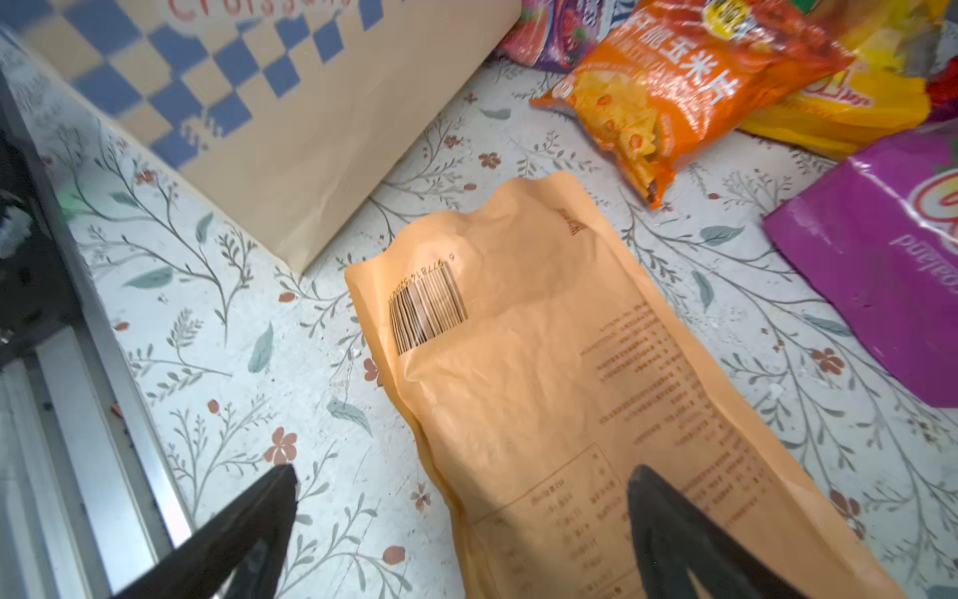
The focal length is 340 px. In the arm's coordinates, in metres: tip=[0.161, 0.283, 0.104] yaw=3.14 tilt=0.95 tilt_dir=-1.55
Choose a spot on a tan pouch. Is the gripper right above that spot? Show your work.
Tan pouch: pixel (518, 337)
Going straight down, the gripper lands at: (462, 482)
Error right in the picture: about 0.030 m
Error up in the picture: about 0.063 m
Picture right, in the arm's axes = (cos(yaw), sin(yaw)) = (cos(3.14), sin(3.14)) = (-1.000, 0.002)
Picture up, in the arm's axes = (-sin(yaw), cos(yaw)) = (-0.002, -1.000)
Move = error right * picture right + error up * picture up = 0.030 * (-1.000, 0.002) + 0.063 * (-0.002, -1.000) = (-0.030, -0.063) m
New position = tip + move = (0.161, 0.283) + (-0.030, -0.063) = (0.131, 0.220) m
Length of the move = sqrt((-0.030)^2 + (-0.063)^2) = 0.070 m
Lined up (within 0.02 m)? 0.070 >= 0.02, so no
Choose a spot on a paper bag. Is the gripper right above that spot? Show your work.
Paper bag: pixel (290, 103)
Going straight down, the gripper lands at: (462, 482)
Error right in the picture: about -0.078 m
Error up in the picture: about 0.148 m
Picture right, in the arm's axes = (cos(yaw), sin(yaw)) = (cos(3.14), sin(3.14)) = (-1.000, 0.002)
Picture up, in the arm's axes = (-sin(yaw), cos(yaw)) = (-0.002, -1.000)
Move = error right * picture right + error up * picture up = -0.078 * (-1.000, 0.002) + 0.148 * (-0.002, -1.000) = (0.078, -0.148) m
New position = tip + move = (0.161, 0.283) + (0.078, -0.148) = (0.239, 0.135) m
Length of the move = sqrt(0.078^2 + (-0.148)^2) = 0.167 m
Lined up (within 0.02 m)? 0.167 >= 0.02, so no
